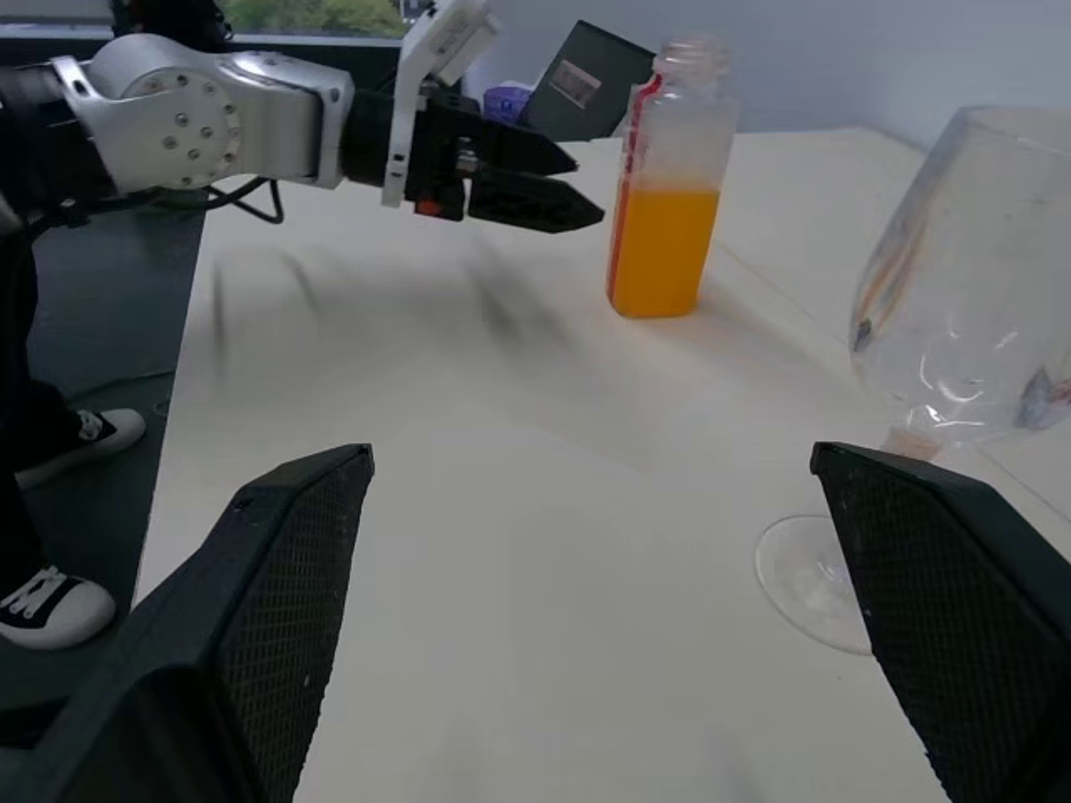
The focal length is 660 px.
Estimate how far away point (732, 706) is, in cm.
21.5
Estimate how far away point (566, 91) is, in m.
1.151
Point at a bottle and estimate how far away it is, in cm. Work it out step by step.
Pixel: (681, 117)
Opposite edges: (645, 317), (697, 36)
Span in the image = √((697 − 645)² + (317 − 36)²) = 286 px
Actual span ≈ 15.9 cm
Distance from the camera = focal length × actual span / span in the image = 660 × 15.9 / 286 = 36.7 cm
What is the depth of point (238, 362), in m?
0.359
